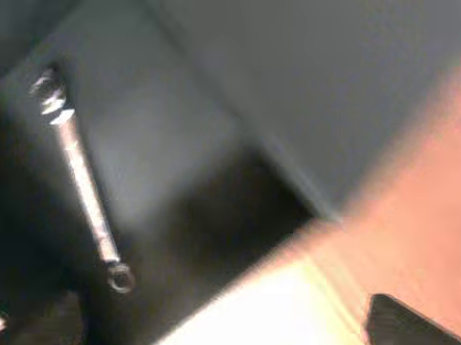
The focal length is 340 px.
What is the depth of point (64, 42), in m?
0.23
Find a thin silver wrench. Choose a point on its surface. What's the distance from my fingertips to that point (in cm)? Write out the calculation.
Where the fingertips would meet: at (222, 310), depth ≈ 9.5 cm
Thin silver wrench: at (49, 88), depth ≈ 23.7 cm
Forward = object depth - fingertip depth = 23.7 - 9.5 = 14.2 cm
Right of the fingertips ≈ -12.2 cm
Down from the fingertips ≈ -10.4 cm
Straight-line distance = √(forward² + right² + down²) = √(14.2² + (-12.2)² + (-10.4)²) = 21.4 cm
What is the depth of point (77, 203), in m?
0.26
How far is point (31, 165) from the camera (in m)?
0.25
